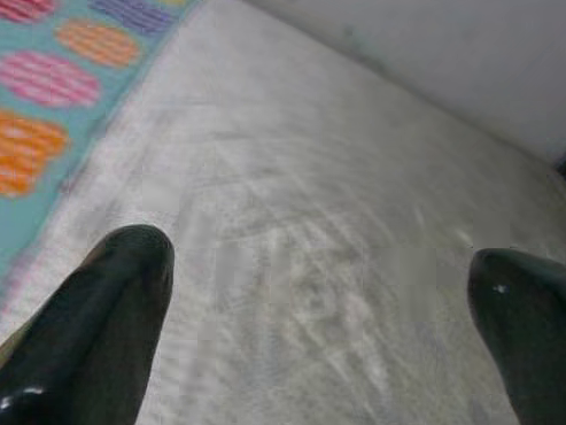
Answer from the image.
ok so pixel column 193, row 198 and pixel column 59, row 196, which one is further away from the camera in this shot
Pixel column 193, row 198.

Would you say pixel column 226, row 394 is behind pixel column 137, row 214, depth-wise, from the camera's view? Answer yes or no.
No.

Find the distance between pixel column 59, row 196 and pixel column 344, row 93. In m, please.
0.778 m.

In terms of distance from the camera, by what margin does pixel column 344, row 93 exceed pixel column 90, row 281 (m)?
1.050 m.

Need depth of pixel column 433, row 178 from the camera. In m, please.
1.010 m.

